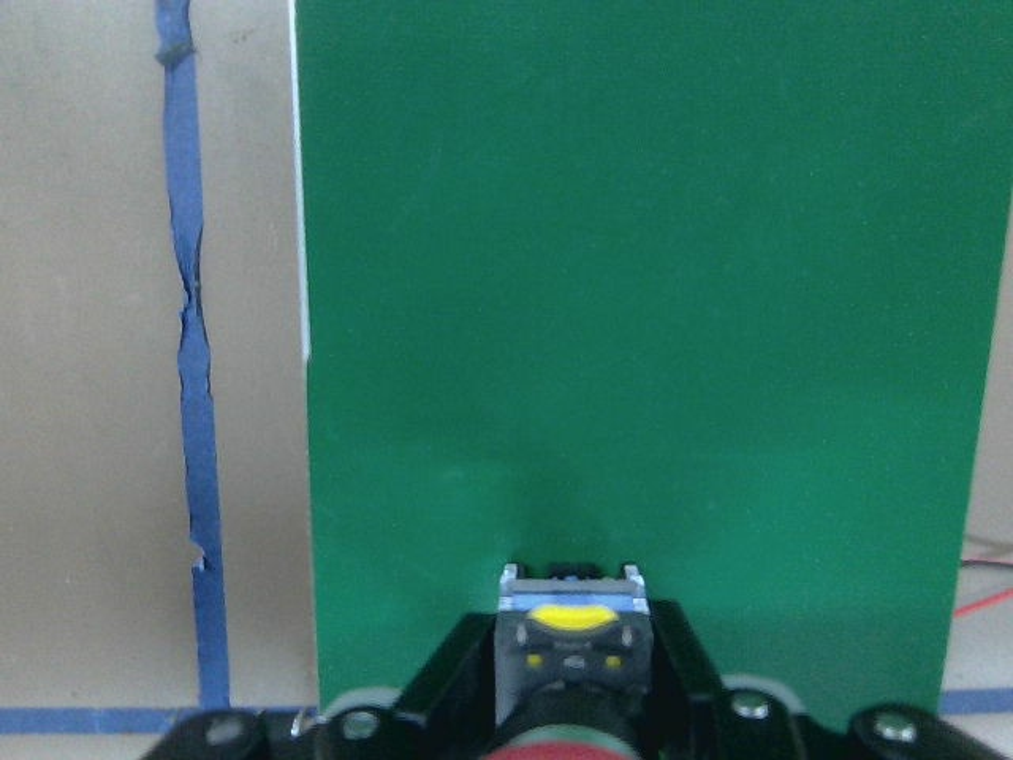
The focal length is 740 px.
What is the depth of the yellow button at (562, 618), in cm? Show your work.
Actual size ≈ 1.6 cm
Opposite edges: (531, 618), (618, 618)
Size in the image = 618 - 531 = 87 px
Depth = focal length * actual size / size in the image = 740 * 1.6 / 87 = 13.6 cm
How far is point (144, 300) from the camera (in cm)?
22.0
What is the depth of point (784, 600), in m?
0.17
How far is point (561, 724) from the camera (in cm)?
12.1
